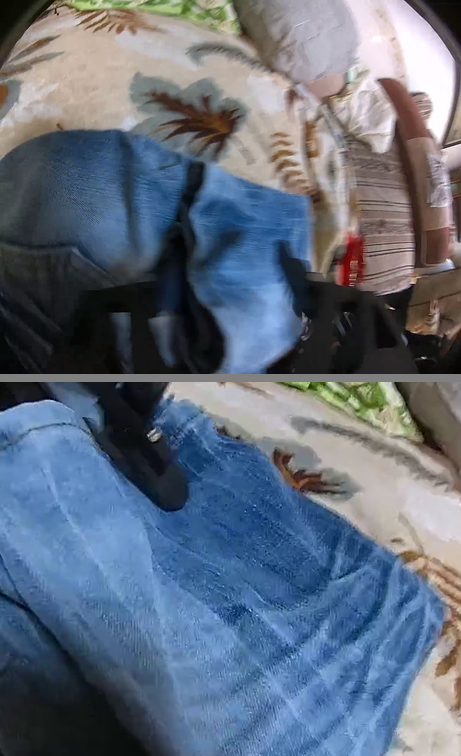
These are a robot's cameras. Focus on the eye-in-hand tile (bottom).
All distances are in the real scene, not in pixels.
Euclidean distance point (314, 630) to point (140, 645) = 0.073 m.
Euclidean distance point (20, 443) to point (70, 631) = 0.058 m.
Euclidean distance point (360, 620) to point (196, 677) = 0.073 m.
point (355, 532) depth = 0.199 m.
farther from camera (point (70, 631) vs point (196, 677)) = Point (196, 677).
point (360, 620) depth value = 0.164 m.
